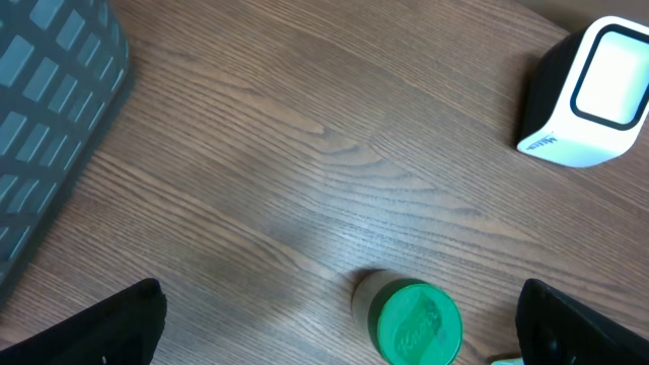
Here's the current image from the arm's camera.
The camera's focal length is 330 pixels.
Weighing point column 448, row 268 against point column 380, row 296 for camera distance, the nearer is point column 380, row 296.
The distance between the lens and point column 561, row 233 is 356 mm.
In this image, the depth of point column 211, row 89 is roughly 326 mm.
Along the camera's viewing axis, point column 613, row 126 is 306 mm out.
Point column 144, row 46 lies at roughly 323 mm from the camera.
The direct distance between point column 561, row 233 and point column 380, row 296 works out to 241 mm.
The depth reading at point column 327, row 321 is 308 mm.
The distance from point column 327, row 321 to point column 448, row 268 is 133 mm.
